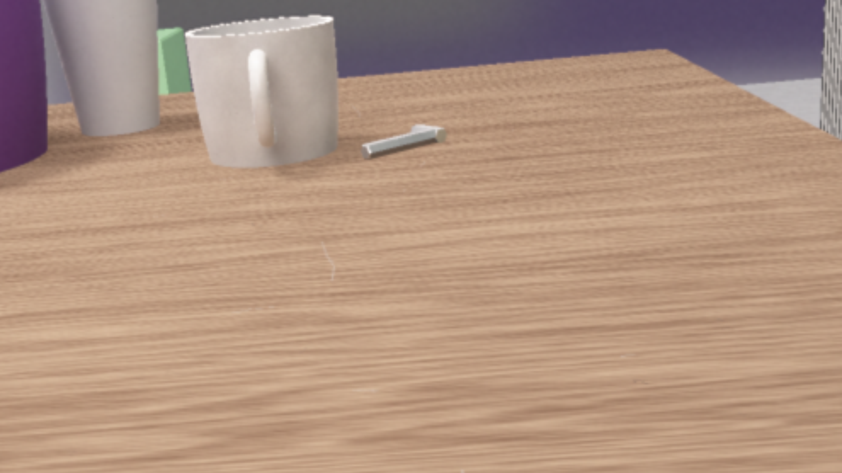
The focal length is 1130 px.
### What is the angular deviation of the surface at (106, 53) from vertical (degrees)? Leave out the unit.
7

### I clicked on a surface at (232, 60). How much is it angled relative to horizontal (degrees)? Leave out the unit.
89

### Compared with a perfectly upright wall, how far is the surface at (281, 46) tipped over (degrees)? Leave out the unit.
0

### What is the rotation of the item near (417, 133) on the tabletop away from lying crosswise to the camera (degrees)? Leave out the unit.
40

